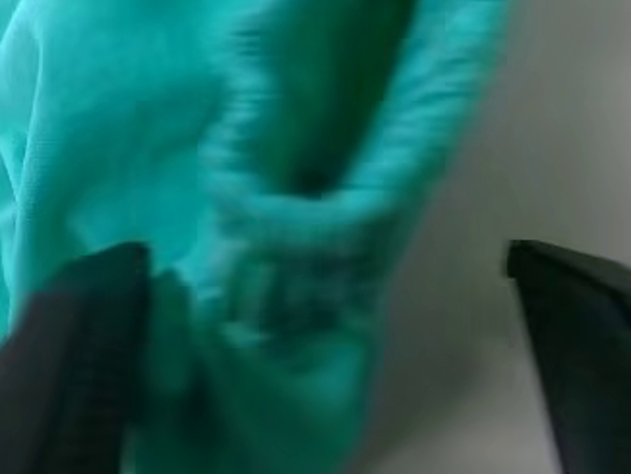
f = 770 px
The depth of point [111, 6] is 0.112m.
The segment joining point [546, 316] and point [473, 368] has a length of 0.017m.
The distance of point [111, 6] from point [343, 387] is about 0.066m.
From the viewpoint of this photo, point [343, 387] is 0.088m away.
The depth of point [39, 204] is 0.107m.
